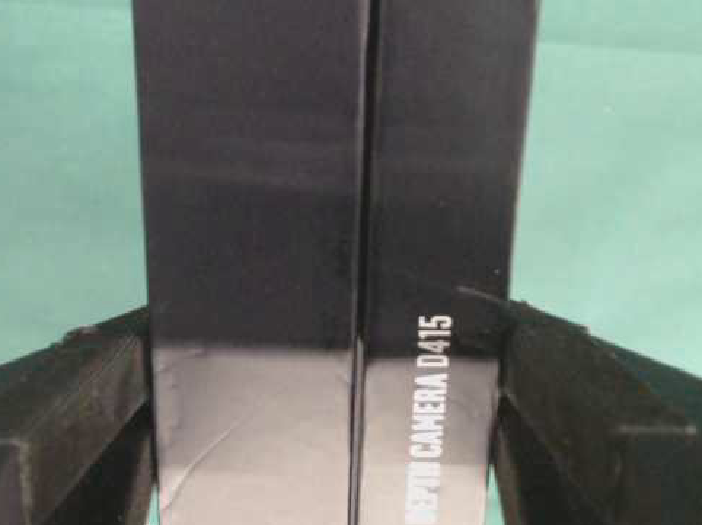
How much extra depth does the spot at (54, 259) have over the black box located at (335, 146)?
About 25.9 centimetres

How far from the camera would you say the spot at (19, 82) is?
About 35.2 centimetres

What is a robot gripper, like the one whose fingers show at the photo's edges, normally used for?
It is normally used for grasping and holding objects so they can be moved.

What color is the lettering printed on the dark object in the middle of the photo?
White

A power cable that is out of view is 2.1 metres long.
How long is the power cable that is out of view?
The power cable is 2.1 metres long.

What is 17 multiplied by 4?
17 multiplied by 4 is 68.

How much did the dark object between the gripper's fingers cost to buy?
I can't tell its price from the photo.

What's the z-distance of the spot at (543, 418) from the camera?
About 12.4 centimetres

